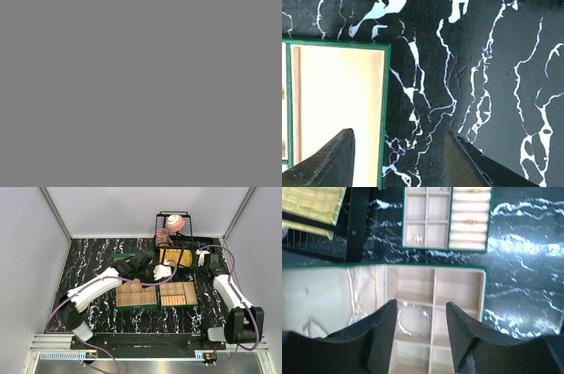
Prompt: Checking: how far is the small box at (379, 167) from my camera right now?
Response: around 9.5 inches

Prompt: Which way is the small box at (379, 167), left or right of the gripper jaws?
Response: left

